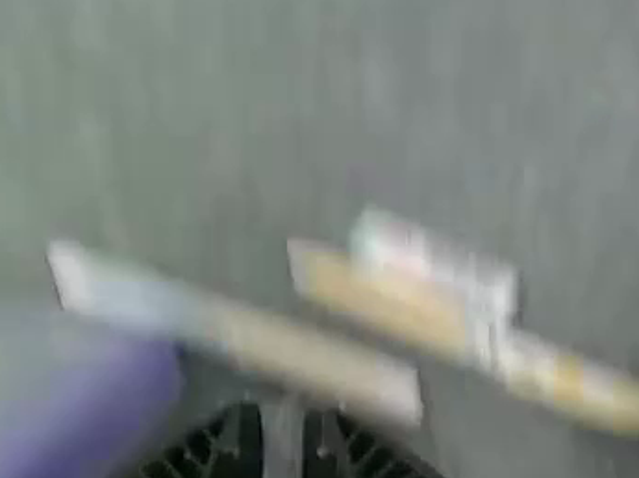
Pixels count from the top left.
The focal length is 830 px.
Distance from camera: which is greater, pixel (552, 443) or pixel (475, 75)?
Pixel (475, 75), it's more distant.
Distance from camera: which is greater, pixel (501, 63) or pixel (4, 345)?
Pixel (501, 63), it's more distant.
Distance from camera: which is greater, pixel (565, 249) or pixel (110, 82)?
Pixel (110, 82), it's more distant.
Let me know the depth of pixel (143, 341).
Roughly 12.5in.
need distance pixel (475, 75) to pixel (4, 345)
Close to 8.9in.
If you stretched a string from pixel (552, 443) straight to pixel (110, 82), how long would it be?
Just about 9.8in.
